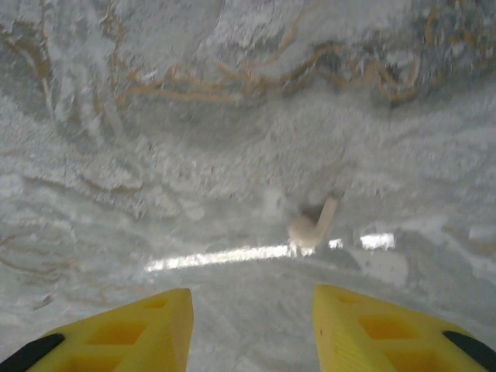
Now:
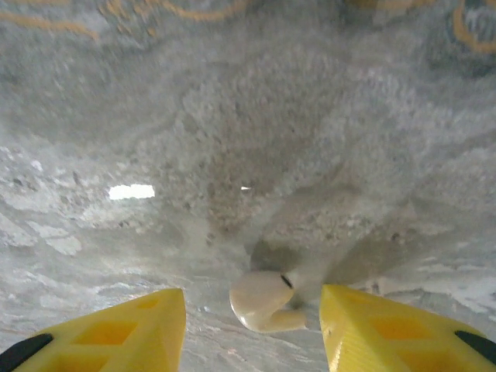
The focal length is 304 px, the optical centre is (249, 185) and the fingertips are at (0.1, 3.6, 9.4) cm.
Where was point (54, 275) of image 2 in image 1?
[183, 237]
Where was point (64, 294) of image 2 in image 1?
[184, 252]
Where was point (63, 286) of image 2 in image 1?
[185, 245]
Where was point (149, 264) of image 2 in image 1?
[242, 223]
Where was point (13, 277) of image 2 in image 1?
[157, 240]
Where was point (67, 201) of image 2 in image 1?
[203, 184]
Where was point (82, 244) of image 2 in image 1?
[205, 212]
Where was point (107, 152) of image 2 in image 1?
[231, 153]
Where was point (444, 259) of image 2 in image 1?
[407, 205]
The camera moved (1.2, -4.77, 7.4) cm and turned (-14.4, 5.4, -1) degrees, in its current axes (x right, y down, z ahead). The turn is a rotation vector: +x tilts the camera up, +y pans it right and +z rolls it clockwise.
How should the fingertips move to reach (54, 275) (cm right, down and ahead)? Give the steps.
In image 1: (183, 237)
Lens distortion: small
With the camera's turn undone = (183, 237) rotated by (14.4, -5.4, 1) degrees = (153, 159)
Parallax in y = 159 - 275 = -116 px
Pixels from centre = 159 - 185 = -26 px
Depth = (focal length * move down - pixels from centre * move ahead) / parallax = (304 * (-4.77) - (-26) * 7.4) / (-116) = (-1450.08 - (-192.4)) / (-116) = -1257.68 / (-116) = 10.8 cm
Right of the camera = (x - centre x) * depth / focal length = (54 - 249) * 10.8 / 304 = -6.9 cm
Down from the camera = (y - centre y) * depth / focal length = (275 - 185) * 10.8 / 304 = 3.2 cm
From the fingertips = (right, down, depth) - fingertips = (-6.9, 3.2, 10.8) - (0.1, 3.6, 9.4) = (-7.0, -0.4, 1.4) cm
Would the fingertips close on that exact spot? no
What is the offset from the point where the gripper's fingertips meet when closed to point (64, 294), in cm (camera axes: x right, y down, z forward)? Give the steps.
In image 1: (184, 252)
Lens distortion: small
With the camera's turn undone = (184, 252) rotated by (14.4, -5.4, 1) degrees = (155, 174)
Parallax in y = 174 - 294 = -120 px
Pixels from centre = 174 - 185 = -11 px
Depth = (focal length * move down - pixels from centre * move ahead) / parallax = (304 * (-4.77) - (-11) * 7.4) / (-120) = (-1450.08 - (-81.4)) / (-120) = -1368.68 / (-120) = 11.4 cm
Right of the camera = (x - centre x) * depth / focal length = (64 - 249) * 11.4 / 304 = -6.9 cm
Down from the camera = (y - centre y) * depth / focal length = (294 - 185) * 11.4 / 304 = 4.1 cm
From the fingertips = (right, down, depth) - fingertips = (-6.9, 4.1, 11.4) - (0.1, 3.6, 9.4) = (-7.0, 0.5, 2.0) cm
Would the fingertips close on that exact spot? no
